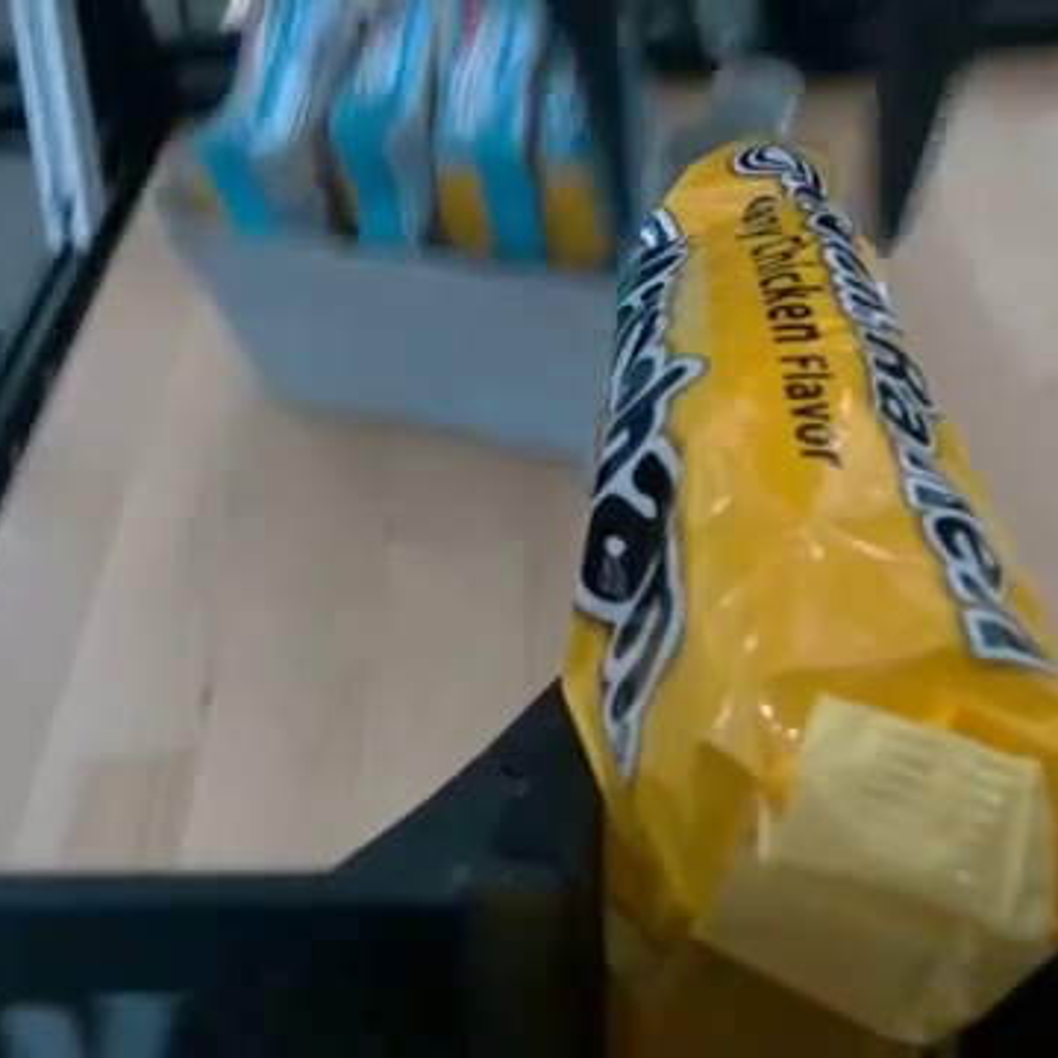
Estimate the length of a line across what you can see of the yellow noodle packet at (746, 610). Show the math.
Actual size ≈ 3.7 cm
Endpoints: (572, 633), (1012, 577)
Apparent size = √((1012 - 572)² + (633 - 577)²) = 444 px
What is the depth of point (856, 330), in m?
0.094
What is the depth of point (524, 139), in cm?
26.3
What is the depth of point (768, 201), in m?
0.118
